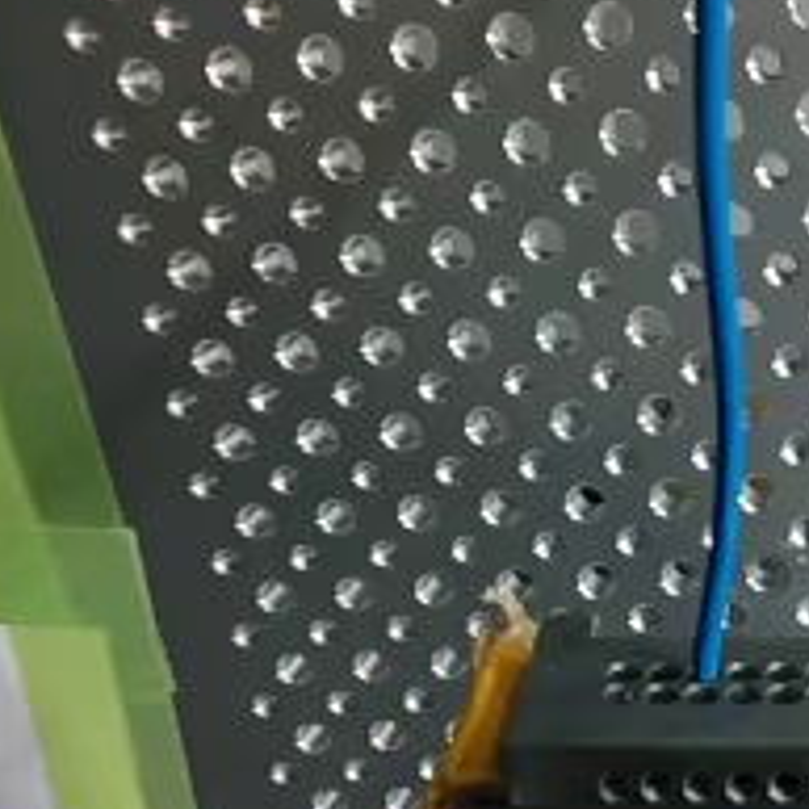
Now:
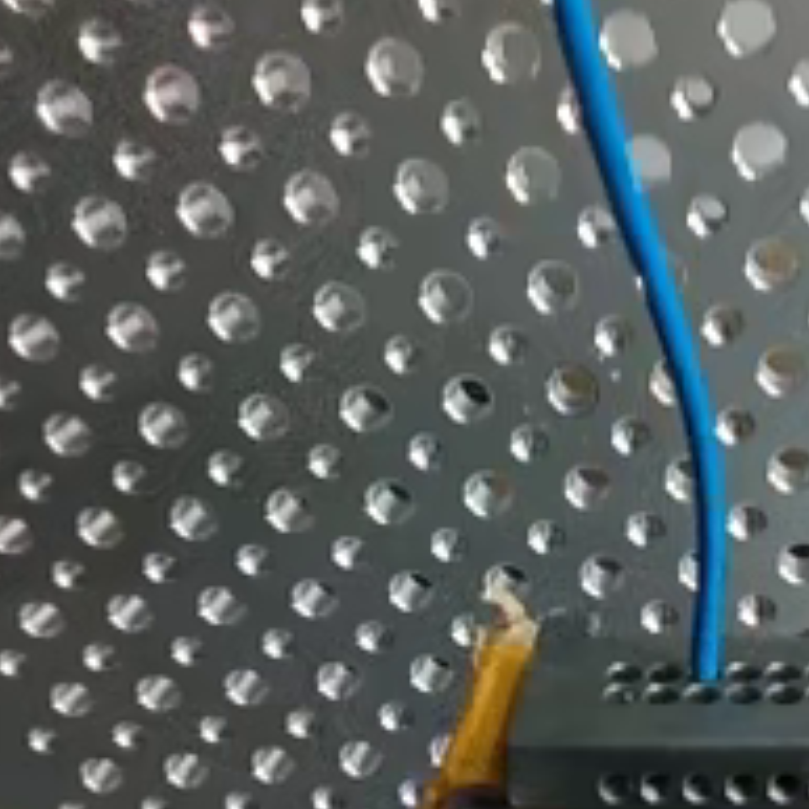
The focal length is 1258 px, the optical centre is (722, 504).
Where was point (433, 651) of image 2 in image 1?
hidden
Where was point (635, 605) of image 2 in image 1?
hidden
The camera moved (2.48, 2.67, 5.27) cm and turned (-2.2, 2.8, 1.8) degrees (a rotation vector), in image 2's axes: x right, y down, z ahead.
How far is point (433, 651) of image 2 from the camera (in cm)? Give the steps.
In image 1: hidden, so can't triangulate
Depth ≈ 26.4 cm
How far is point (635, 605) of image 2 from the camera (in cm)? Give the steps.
In image 1: hidden, so can't triangulate
Depth ≈ 25.6 cm
